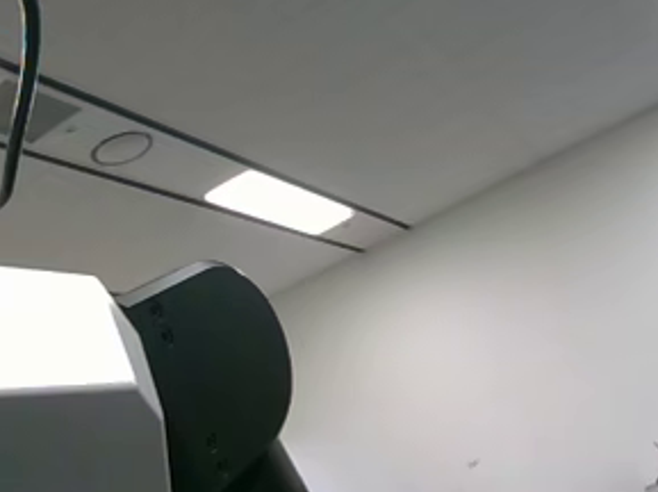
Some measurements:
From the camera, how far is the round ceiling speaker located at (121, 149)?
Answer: 348.3 cm
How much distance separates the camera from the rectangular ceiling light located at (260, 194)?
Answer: 433.4 cm
